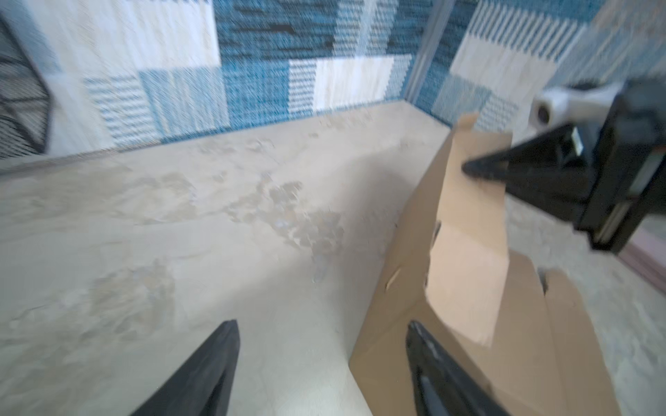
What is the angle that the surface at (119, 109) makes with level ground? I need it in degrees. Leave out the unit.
86
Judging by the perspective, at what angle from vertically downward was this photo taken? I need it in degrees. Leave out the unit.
45
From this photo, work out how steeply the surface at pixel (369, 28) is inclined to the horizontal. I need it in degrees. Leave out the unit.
86
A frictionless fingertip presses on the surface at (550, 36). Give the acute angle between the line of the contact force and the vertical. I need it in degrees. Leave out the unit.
88
